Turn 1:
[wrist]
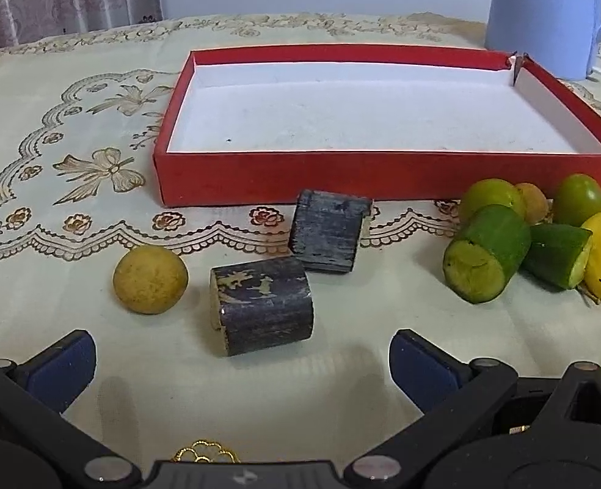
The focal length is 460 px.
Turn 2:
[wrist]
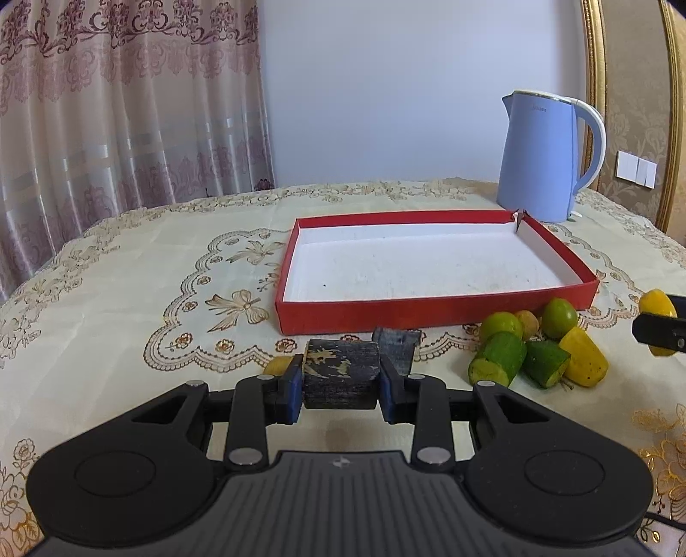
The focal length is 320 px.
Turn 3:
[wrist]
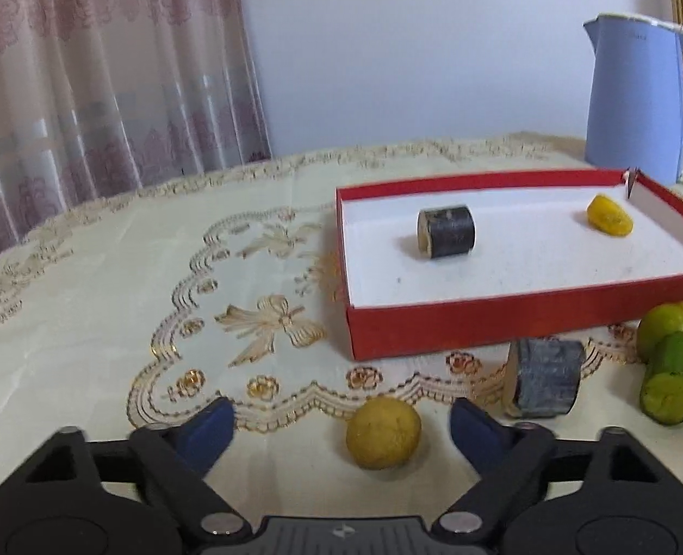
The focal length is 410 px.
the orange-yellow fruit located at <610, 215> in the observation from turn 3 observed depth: 29 cm
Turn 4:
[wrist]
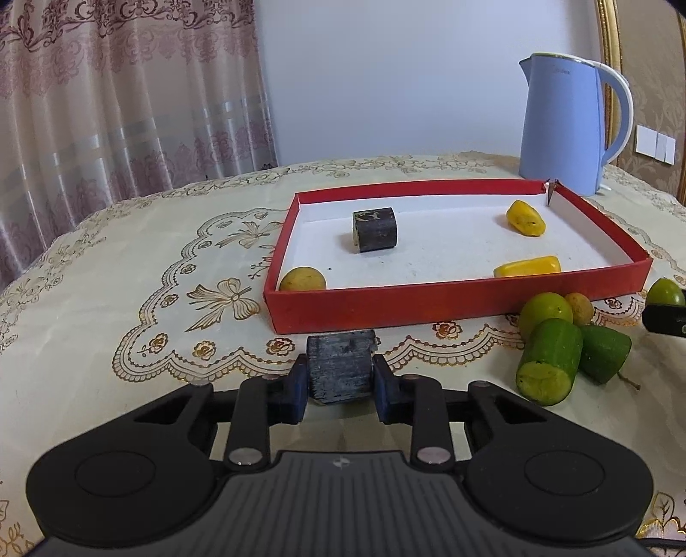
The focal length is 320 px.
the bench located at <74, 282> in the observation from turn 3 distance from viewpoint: 35 cm
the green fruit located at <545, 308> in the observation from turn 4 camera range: 16 cm
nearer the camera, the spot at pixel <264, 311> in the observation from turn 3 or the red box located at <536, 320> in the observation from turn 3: The red box located at <536, 320> in the observation from turn 3
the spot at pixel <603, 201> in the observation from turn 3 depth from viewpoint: 30 cm
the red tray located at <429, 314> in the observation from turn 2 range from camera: 26 cm
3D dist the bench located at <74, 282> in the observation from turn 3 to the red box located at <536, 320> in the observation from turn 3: 41 cm
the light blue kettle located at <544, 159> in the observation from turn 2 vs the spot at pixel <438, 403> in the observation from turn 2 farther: The light blue kettle located at <544, 159> in the observation from turn 2
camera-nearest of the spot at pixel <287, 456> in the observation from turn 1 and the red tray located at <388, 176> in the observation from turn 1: The spot at pixel <287, 456> in the observation from turn 1
